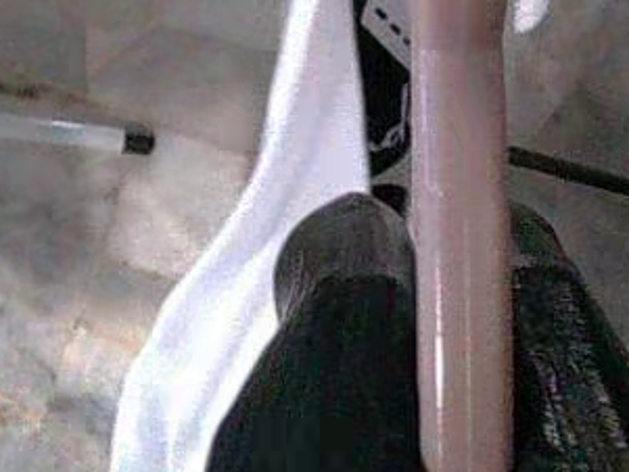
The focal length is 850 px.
1. Tell me the distance from the viewpoint to the spot at pixel (485, 136).
A. 9.7cm
B. 6.4cm
C. 22.0cm
D. 14.6cm
B
2. The spot at pixel (421, 351) to the spot at pixel (218, 78), how far?
A. 177.8cm
B. 385.6cm
C. 835.9cm
D. 82.0cm
D
3. Given the spot at pixel (287, 324) and the spot at pixel (143, 270), return the one farther from the camera.
A. the spot at pixel (143, 270)
B. the spot at pixel (287, 324)
A
